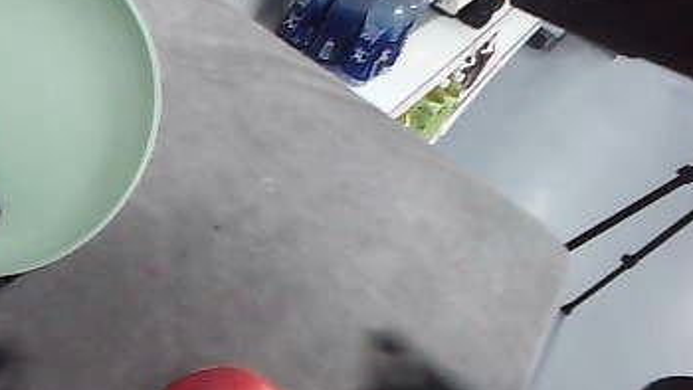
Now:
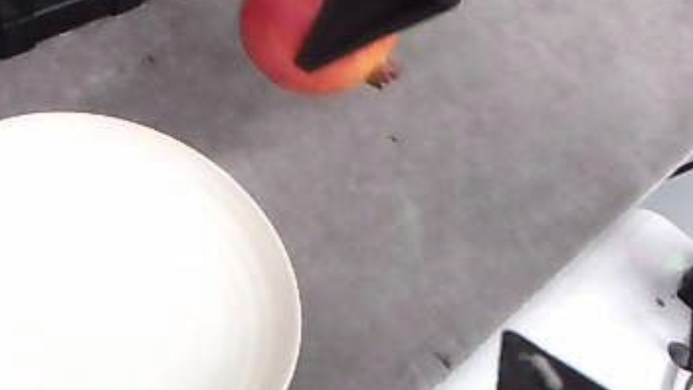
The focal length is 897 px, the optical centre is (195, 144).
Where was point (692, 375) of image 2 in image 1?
out of view
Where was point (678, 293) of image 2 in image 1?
out of view
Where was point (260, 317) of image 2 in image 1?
out of view
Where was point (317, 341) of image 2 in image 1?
out of view
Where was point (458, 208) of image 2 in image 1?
out of view
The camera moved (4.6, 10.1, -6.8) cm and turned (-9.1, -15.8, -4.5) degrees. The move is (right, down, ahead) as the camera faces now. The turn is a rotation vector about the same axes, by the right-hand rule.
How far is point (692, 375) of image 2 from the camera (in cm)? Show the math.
Same point in image 1: out of view, so can't triangulate
Depth ≈ 53.5 cm
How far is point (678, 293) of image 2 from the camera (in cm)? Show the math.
Same point in image 1: out of view, so can't triangulate
Depth ≈ 58.0 cm
